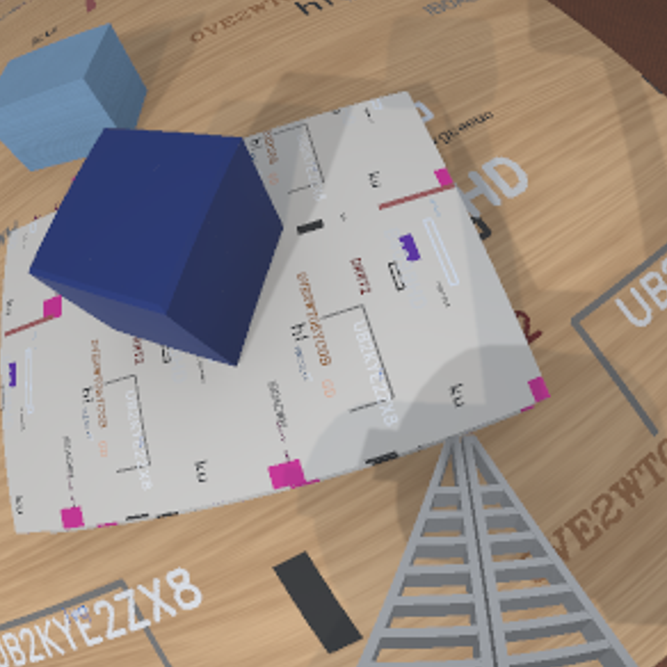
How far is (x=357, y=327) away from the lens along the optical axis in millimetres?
137

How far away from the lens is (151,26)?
23.7cm

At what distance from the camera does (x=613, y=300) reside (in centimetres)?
14.6

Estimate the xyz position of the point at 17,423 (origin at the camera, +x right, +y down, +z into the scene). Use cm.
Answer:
(-11.4, 3.6, 14.6)

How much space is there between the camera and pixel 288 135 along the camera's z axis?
16.3 centimetres

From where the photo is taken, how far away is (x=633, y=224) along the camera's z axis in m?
0.15

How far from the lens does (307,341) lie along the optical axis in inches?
5.45

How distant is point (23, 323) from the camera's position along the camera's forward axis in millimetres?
158

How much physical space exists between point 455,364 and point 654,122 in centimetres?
15.4

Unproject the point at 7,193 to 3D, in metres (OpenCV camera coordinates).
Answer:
(-0.180, -0.067, 0.211)

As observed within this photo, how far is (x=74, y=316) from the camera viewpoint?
0.507ft
